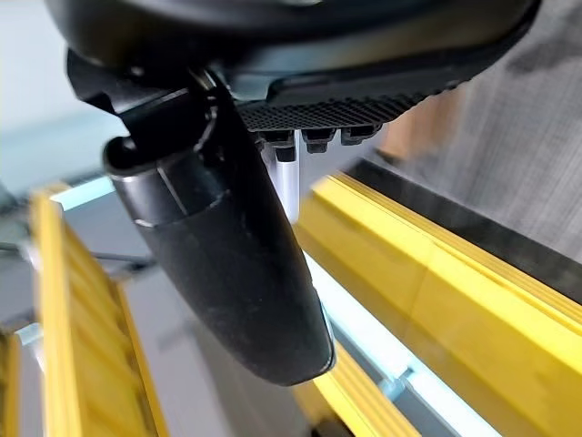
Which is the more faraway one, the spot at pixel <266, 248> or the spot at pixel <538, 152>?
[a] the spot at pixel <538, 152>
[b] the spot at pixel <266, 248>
[a]
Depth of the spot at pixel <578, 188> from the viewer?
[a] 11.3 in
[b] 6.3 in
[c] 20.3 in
[c]
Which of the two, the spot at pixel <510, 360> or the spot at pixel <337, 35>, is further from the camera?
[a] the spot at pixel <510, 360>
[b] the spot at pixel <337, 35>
[a]
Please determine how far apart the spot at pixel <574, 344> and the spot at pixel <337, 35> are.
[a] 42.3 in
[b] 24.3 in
[b]
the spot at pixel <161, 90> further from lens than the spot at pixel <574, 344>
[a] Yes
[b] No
[b]
